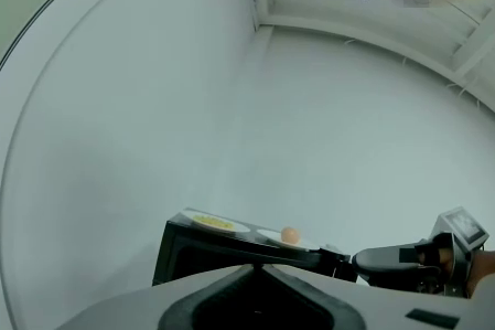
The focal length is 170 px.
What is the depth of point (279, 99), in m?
1.12
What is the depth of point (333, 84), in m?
1.10
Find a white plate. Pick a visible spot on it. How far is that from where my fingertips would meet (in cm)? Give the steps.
Where the fingertips would meet: at (266, 260), depth ≈ 11.0 cm
White plate: at (238, 229), depth ≈ 35.3 cm
Forward = object depth - fingertip depth = 35.3 - 11.0 = 24.3 cm
Right of the fingertips ≈ -4.5 cm
Down from the fingertips ≈ 4.5 cm
Distance = √(forward² + right² + down²) = √(24.3² + (-4.5)² + 4.5²) = 25.1 cm
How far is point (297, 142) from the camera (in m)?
1.05
